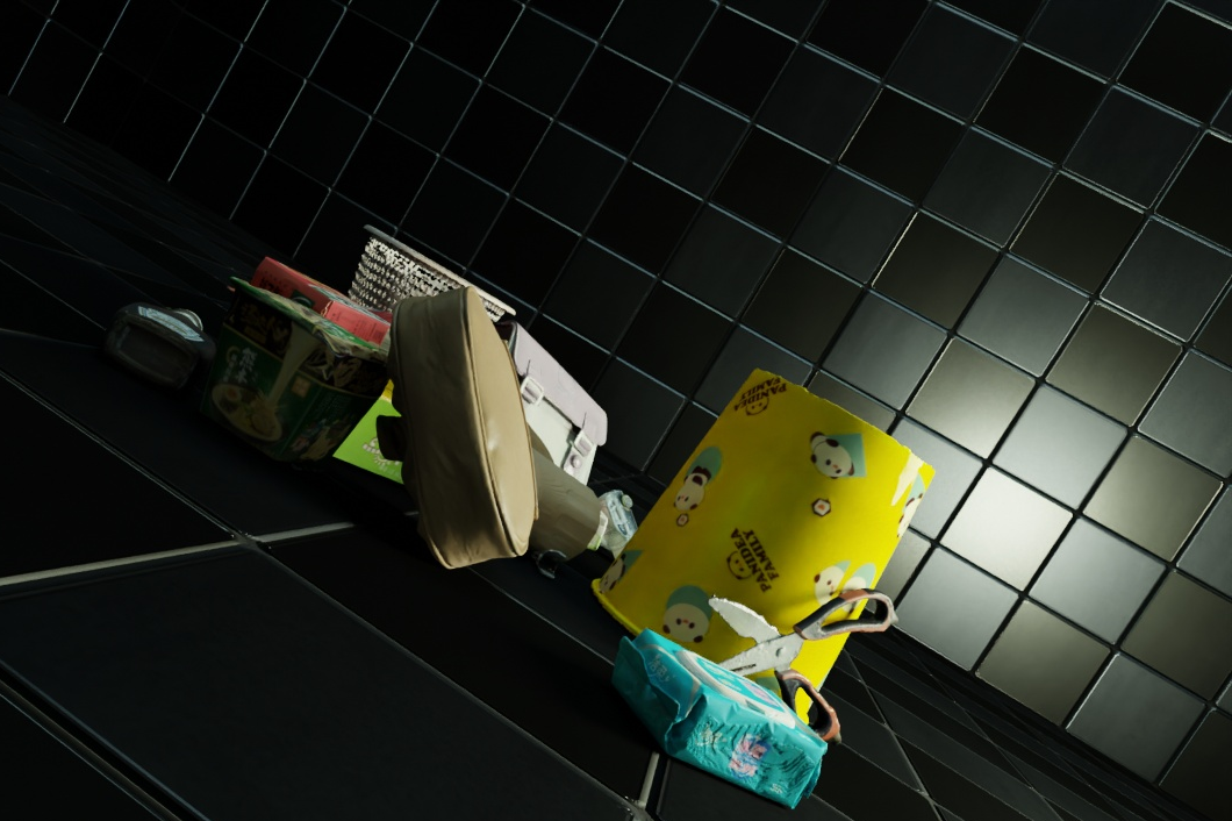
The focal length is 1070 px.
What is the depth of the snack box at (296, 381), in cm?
81.2
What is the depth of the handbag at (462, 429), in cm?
80.4
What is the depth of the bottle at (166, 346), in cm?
87.3
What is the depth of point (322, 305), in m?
0.987
